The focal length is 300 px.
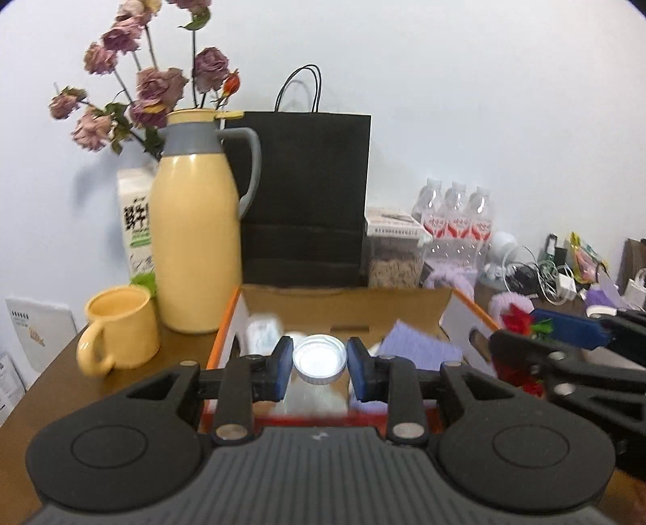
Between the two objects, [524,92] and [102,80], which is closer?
[102,80]

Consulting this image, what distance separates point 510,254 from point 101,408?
74.5cm

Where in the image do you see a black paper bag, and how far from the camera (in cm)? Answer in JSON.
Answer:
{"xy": [307, 201], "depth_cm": 51.3}

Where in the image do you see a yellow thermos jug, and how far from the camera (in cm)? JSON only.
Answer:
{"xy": [196, 247], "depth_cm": 37.6}

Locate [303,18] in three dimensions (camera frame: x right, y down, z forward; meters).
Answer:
(-0.037, -0.528, 0.469)

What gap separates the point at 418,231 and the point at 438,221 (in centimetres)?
14.7

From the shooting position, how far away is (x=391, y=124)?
0.568 m

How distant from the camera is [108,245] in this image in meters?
0.625

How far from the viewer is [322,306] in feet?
1.414

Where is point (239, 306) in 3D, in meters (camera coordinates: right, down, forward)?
(-0.107, 0.048, 0.383)

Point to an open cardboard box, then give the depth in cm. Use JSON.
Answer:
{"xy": [343, 301], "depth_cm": 43.1}

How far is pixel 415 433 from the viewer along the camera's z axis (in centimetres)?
6.0

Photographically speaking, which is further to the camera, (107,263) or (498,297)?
(107,263)

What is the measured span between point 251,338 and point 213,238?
0.508ft

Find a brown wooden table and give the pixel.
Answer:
(48, 387)

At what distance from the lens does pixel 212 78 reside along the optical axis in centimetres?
35.9

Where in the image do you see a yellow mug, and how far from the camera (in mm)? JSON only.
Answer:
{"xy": [120, 330], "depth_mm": 299}

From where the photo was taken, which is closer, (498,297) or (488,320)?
(488,320)

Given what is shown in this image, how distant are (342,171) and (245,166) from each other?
17.0cm

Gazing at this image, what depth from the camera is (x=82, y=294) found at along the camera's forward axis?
26.34 inches

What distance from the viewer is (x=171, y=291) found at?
0.390 metres

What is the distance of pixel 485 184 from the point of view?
618 mm
